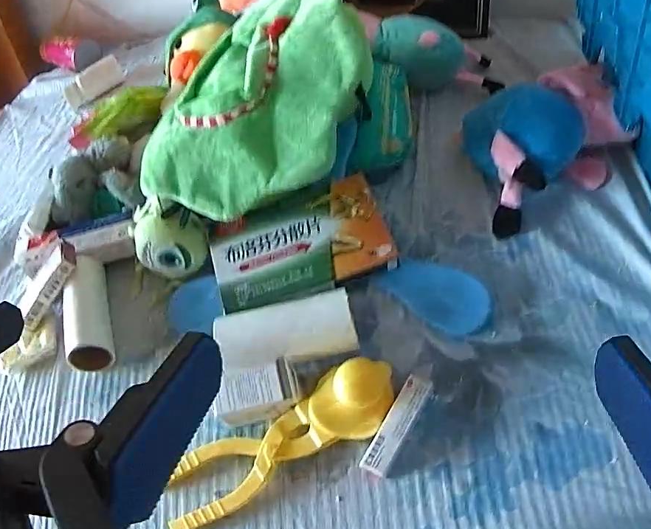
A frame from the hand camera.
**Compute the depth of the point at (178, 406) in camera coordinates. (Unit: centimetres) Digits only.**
9.6

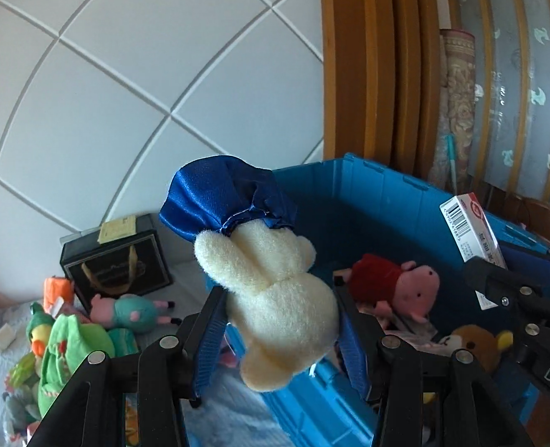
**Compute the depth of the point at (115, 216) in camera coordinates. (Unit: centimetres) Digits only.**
65.8

